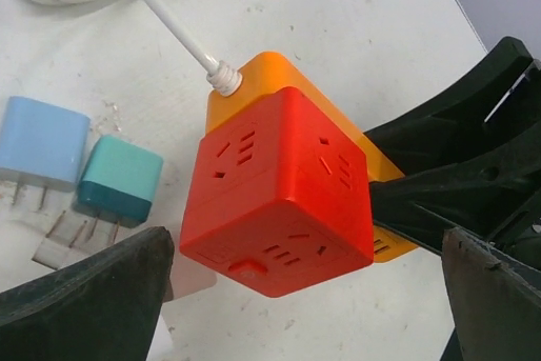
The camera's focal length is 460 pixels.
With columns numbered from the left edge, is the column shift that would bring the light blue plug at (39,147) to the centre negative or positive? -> positive
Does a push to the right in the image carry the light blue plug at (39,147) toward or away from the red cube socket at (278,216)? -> toward
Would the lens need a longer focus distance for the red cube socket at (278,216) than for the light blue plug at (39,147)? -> no
